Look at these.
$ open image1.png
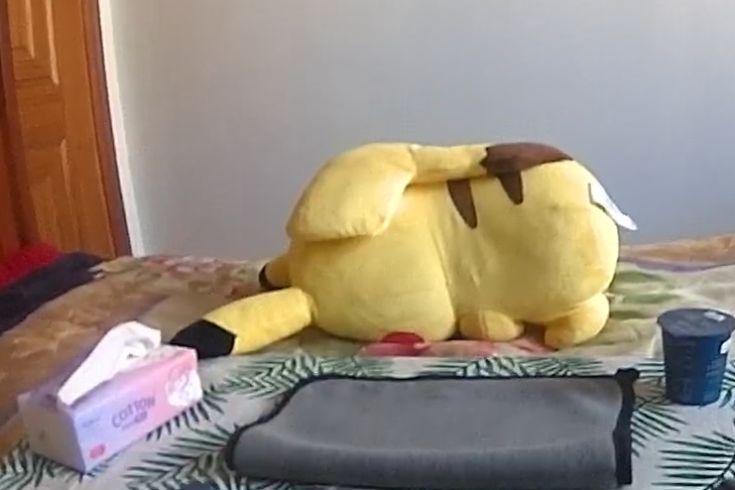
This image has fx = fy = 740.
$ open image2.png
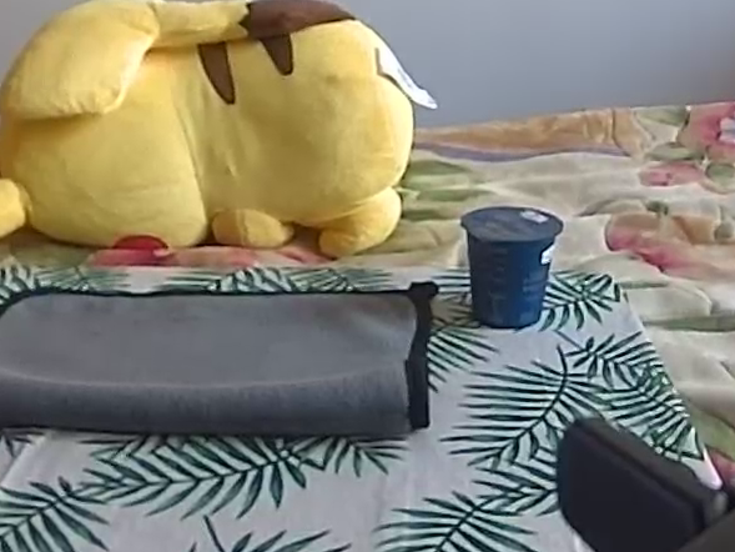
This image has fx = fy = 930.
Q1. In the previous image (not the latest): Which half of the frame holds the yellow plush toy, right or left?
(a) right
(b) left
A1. (a)

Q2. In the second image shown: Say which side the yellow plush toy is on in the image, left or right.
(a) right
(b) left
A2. (b)

